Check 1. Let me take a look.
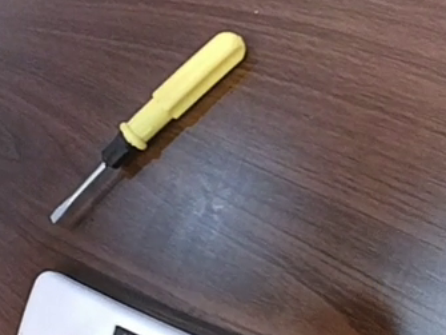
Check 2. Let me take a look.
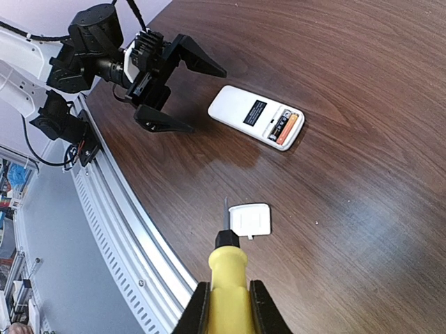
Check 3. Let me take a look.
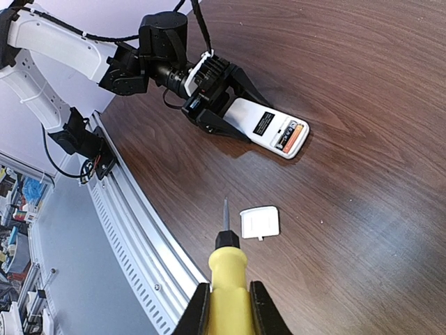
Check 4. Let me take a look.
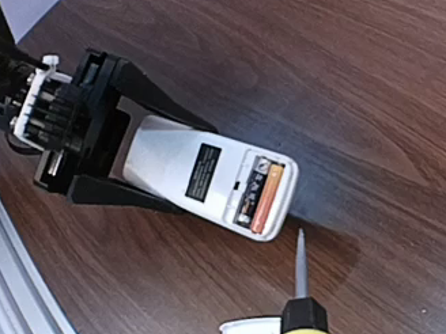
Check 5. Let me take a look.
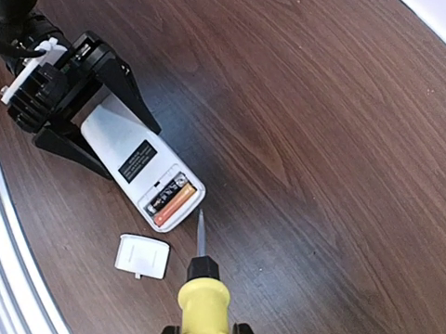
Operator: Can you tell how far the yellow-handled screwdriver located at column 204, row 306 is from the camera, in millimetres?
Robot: approx. 95 mm
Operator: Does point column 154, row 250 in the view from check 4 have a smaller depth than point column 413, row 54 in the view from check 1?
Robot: no
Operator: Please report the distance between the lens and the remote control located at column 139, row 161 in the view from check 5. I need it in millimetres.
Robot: approx. 254 mm
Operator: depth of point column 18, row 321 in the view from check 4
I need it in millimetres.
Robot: approx. 402 mm
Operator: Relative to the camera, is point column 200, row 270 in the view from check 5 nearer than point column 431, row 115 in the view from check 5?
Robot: yes
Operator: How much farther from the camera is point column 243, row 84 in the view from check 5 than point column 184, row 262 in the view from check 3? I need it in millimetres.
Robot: 53 mm
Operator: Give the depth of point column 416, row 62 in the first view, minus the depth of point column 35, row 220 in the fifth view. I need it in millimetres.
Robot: -89 mm
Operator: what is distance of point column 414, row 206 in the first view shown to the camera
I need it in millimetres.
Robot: approx. 183 mm
